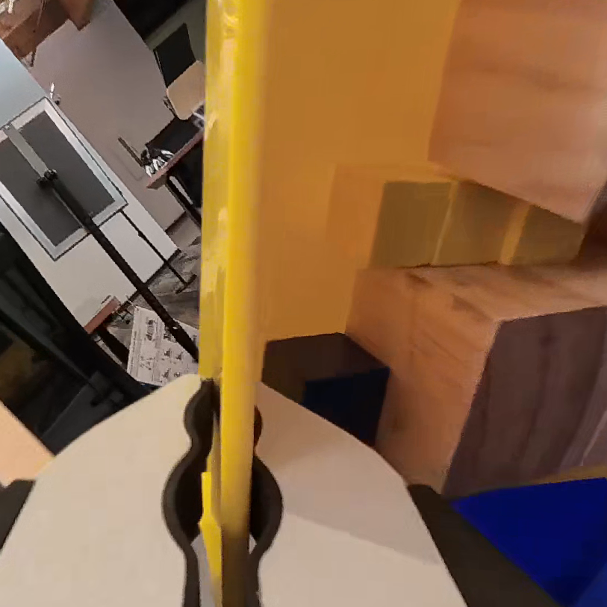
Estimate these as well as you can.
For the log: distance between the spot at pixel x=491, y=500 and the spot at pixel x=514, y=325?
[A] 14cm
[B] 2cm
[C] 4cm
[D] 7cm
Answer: [A] 14cm
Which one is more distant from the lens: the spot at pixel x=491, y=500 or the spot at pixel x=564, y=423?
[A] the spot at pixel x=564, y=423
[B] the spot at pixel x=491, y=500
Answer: [B] the spot at pixel x=491, y=500
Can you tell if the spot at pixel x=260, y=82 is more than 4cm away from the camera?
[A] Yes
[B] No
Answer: [A] Yes
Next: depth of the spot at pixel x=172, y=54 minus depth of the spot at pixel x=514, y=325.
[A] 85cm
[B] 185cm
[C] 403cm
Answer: [C] 403cm
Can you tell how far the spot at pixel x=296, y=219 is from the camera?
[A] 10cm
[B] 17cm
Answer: [B] 17cm
